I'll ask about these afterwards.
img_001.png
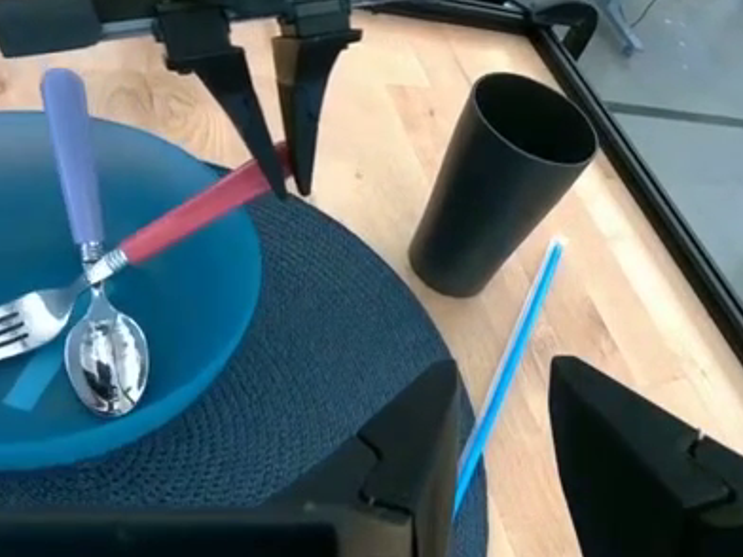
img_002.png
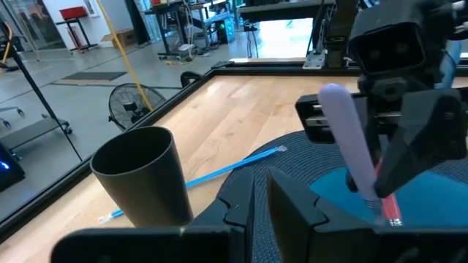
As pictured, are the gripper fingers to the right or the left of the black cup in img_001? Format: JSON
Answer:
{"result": "left"}
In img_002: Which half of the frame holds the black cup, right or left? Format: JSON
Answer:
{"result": "left"}
